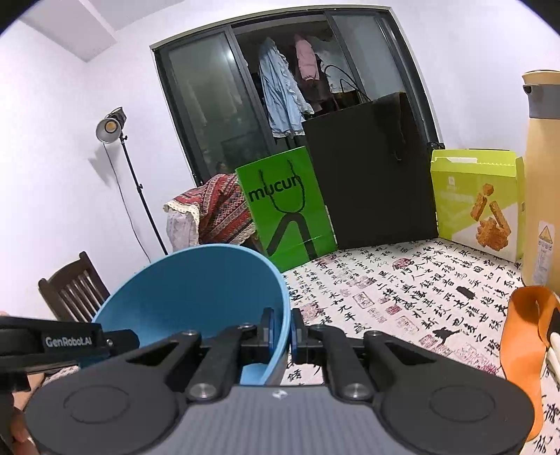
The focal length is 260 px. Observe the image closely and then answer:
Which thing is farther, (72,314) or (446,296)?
(72,314)

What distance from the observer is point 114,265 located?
142.6 centimetres

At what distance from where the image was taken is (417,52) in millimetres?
1806

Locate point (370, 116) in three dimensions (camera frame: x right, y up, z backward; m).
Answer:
(0.191, 0.291, -0.478)

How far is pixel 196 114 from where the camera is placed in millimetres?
1832

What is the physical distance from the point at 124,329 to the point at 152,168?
189.3cm

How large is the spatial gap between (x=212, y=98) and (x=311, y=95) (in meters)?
1.243

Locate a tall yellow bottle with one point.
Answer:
(540,174)

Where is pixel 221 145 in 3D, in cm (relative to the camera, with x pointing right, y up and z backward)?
(-48.6, 86.5, -195.6)

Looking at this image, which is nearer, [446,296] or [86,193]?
[446,296]

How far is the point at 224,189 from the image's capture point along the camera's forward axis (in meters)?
1.139

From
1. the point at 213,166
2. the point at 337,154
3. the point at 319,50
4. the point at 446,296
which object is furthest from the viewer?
the point at 319,50

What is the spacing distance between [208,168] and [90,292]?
4.421ft

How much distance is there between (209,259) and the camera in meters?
0.183

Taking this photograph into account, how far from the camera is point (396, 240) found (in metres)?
0.579

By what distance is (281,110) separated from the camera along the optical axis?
241.6 centimetres

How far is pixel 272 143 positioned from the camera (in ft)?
6.458

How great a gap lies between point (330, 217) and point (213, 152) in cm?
165.3
